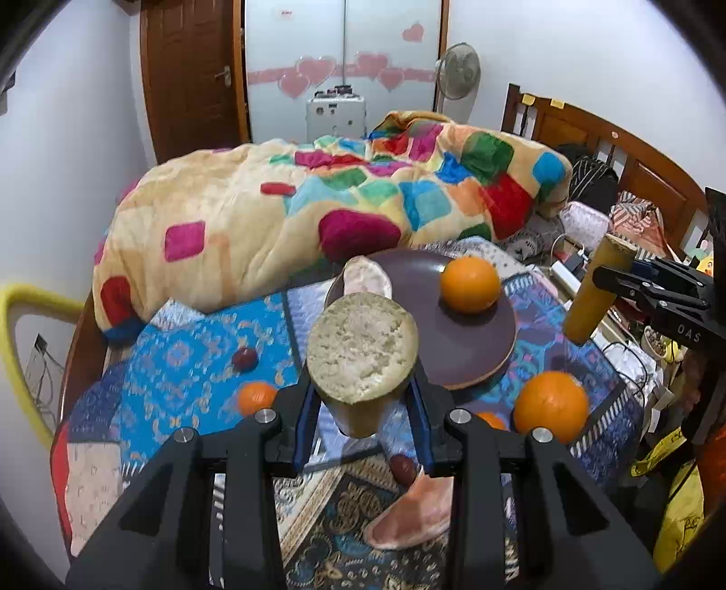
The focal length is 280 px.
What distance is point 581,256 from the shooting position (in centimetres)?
59.5

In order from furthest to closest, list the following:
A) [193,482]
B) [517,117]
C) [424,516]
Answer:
1. [517,117]
2. [424,516]
3. [193,482]

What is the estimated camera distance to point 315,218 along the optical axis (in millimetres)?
455

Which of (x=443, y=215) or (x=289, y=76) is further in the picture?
(x=289, y=76)

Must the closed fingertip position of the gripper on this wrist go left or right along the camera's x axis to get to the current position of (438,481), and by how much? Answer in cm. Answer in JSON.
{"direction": "right", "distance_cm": 5.1}

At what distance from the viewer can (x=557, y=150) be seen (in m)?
0.982

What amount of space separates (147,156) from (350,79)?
1.931 meters

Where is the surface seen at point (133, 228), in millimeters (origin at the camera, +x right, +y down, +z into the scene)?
(-510, -141, 446)

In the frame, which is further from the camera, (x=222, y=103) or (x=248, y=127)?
(x=222, y=103)

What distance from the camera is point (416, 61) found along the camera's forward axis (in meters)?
1.548

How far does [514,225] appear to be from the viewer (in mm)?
591

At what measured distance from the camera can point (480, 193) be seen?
600 mm

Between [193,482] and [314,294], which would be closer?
[193,482]

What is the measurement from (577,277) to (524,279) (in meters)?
0.424

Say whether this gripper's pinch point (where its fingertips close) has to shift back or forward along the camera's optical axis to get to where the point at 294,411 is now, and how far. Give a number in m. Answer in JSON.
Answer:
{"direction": "back", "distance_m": 0.050}

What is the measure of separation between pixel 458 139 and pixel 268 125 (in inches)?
59.43

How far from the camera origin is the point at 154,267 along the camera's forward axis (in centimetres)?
43.2

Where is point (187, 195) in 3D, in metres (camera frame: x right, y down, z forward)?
(-0.403, -0.221, 0.515)

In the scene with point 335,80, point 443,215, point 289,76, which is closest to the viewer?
point 443,215

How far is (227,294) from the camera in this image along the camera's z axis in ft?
1.417

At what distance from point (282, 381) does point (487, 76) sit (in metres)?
2.060

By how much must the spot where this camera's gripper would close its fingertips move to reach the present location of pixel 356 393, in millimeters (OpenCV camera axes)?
(-2, -5, -53)

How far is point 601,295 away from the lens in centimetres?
16.3

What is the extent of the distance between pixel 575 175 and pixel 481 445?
1.241m

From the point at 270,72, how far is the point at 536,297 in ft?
6.565

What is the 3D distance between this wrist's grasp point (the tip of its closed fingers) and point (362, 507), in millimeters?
120

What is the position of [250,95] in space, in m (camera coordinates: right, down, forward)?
(-0.769, -1.331, 1.421)
